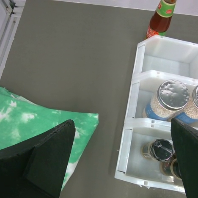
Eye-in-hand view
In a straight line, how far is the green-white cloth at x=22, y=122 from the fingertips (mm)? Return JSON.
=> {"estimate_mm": 308}
